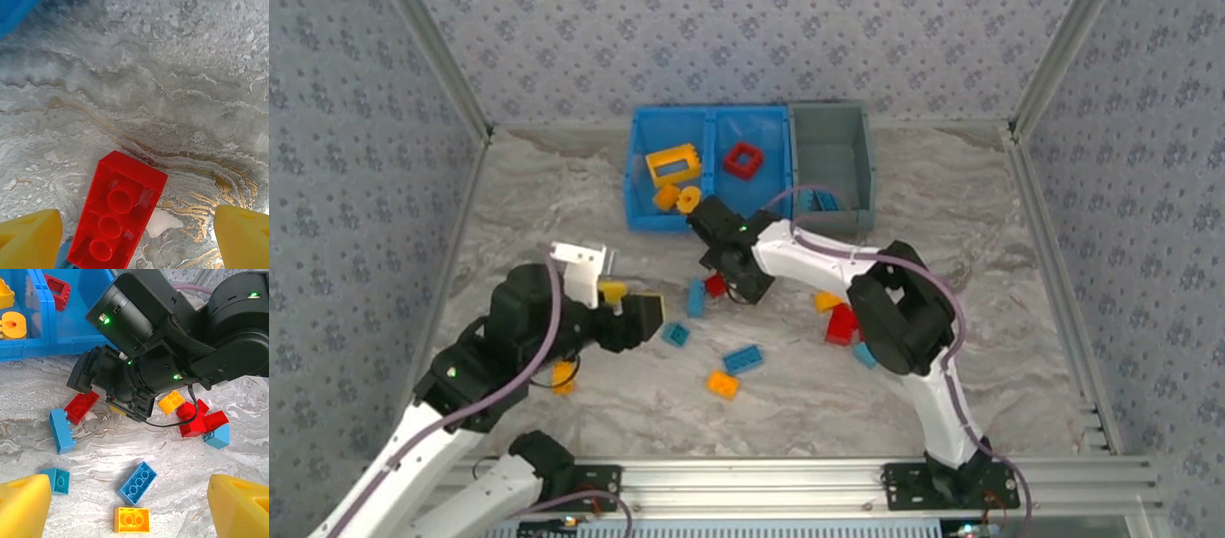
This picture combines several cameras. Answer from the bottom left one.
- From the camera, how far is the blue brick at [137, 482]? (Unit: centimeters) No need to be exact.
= 35
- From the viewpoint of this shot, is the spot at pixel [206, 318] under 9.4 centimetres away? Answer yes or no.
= No
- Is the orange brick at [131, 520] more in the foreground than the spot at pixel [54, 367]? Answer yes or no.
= Yes
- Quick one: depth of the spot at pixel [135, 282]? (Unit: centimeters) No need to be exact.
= 17
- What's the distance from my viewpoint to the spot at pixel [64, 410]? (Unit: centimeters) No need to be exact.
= 35
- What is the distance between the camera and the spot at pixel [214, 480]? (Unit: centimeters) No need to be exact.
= 9
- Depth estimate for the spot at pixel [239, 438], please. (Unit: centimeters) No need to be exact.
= 52
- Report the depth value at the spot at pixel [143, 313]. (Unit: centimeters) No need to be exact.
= 19
